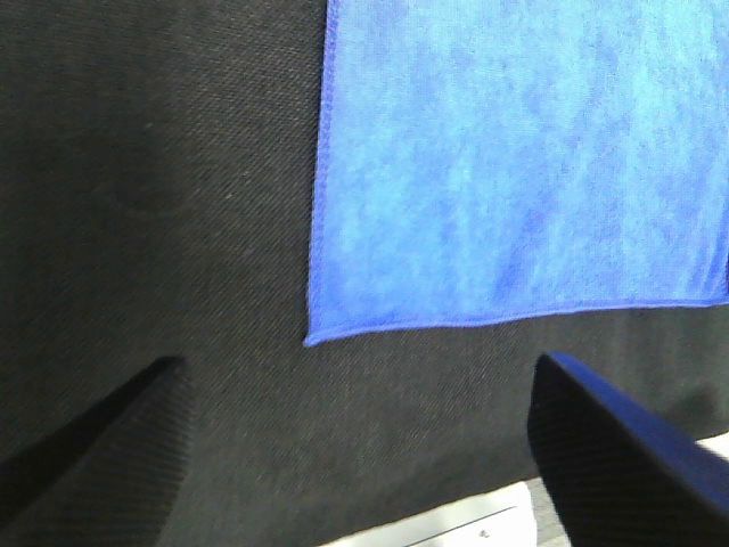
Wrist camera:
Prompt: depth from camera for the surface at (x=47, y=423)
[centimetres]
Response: roughly 18.6 cm

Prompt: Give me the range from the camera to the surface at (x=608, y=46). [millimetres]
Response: roughly 322 mm

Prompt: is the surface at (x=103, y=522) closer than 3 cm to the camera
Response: no

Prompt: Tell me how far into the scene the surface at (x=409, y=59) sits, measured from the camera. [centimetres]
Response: roughly 25.2 cm

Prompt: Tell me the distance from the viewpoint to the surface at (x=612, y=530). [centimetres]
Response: roughly 8.8 cm

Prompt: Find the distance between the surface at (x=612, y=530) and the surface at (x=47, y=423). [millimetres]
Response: roughly 173 mm

